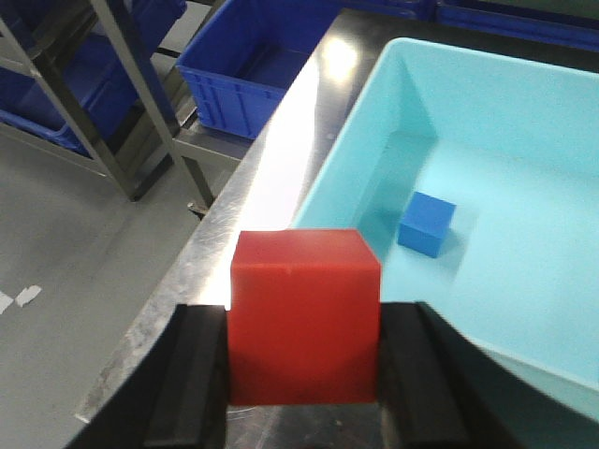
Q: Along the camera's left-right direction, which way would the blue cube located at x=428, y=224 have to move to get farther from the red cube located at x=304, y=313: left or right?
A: Right
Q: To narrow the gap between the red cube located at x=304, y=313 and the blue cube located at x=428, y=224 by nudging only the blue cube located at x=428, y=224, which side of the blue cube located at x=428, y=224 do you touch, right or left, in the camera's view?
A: Right
